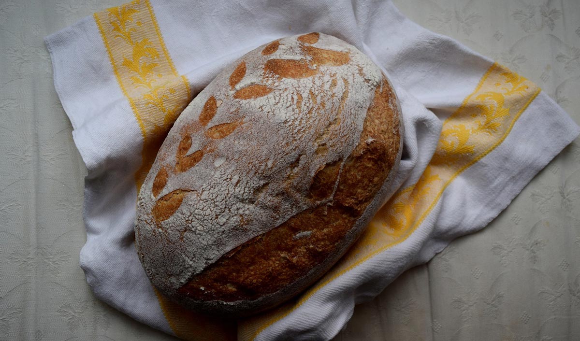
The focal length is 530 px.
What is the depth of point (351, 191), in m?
0.47
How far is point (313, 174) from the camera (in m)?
0.46
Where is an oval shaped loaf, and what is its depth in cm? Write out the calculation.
Position in the image: (269, 176)
Endpoints: (167, 294), (367, 58)
Apparent span = sqrt((367 - 167)^2 + (294 - 58)^2) = 309 px
Actual span ≈ 27.0 cm
Distance from the camera = focal length * actual span / apparent span = 530 * 27.0 / 309 = 46.3 cm
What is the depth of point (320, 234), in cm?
46.9
